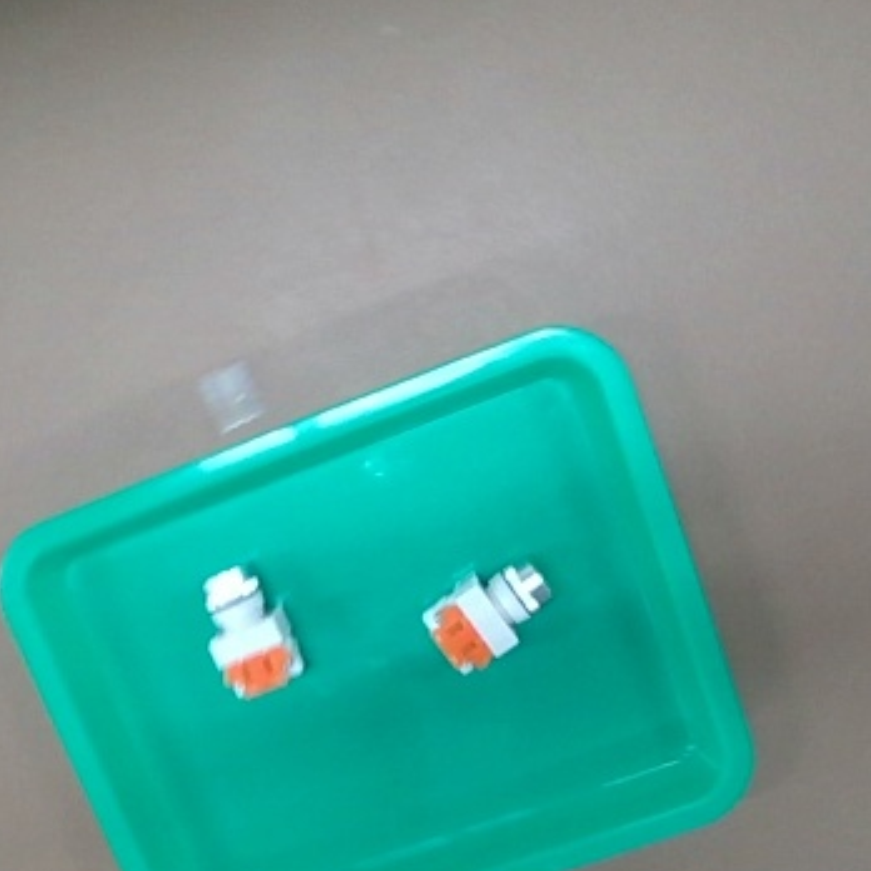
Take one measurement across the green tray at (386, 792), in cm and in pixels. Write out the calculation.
Physical size ≈ 33.1 cm
Opposite edges: (79, 774), (686, 553)
Apparent size = √((686 - 79)² + (774 - 553)²) = 646 px
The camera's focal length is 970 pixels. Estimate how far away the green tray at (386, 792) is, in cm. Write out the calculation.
Distance from the camera = focal length · physical size / apparent size = 970 · 33.1 / 646 = 49.7 cm
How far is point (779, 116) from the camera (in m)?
0.468
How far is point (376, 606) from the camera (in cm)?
52.4
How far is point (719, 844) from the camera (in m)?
0.543
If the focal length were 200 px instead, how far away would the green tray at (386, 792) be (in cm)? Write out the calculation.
Distance from the camera = focal length · physical size / apparent size = 200 · 33.1 / 646 = 10.2 cm
